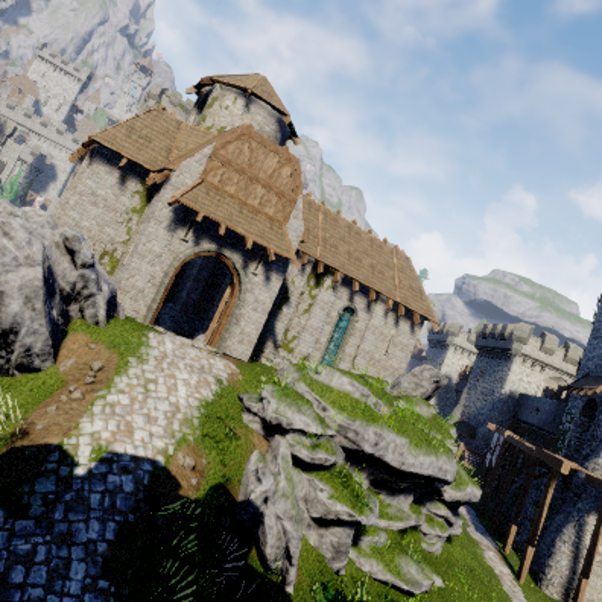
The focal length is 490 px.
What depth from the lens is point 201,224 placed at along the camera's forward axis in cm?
1942

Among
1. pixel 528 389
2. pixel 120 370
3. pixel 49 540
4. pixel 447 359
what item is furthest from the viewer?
pixel 447 359

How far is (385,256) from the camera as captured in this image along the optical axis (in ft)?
97.1

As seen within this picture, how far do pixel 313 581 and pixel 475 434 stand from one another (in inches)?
1806

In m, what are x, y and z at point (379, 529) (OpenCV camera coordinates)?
(2.57, 7.66, 18.16)

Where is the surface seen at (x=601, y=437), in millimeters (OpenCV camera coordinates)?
(16403, 7211, 29432)

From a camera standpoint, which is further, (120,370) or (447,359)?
(447,359)

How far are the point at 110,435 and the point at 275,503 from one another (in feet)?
15.5

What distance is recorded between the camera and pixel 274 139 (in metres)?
24.2

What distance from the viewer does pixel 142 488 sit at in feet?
37.1

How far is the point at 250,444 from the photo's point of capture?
1552cm

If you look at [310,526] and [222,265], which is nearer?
[310,526]

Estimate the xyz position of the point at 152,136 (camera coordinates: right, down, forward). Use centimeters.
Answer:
(-685, -760, 2106)

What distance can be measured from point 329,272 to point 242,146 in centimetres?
912

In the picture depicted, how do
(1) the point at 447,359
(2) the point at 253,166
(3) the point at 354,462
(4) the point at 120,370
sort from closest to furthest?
(4) the point at 120,370 < (3) the point at 354,462 < (2) the point at 253,166 < (1) the point at 447,359

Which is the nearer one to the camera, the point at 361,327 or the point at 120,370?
the point at 120,370

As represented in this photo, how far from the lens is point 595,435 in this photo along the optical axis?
30.3 meters

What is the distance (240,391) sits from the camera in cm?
1753

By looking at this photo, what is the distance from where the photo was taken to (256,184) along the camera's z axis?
66.9 feet

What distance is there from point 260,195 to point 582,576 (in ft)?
73.5

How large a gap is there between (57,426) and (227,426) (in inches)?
196

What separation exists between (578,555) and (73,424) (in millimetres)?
24654

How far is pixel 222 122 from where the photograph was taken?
22787 millimetres
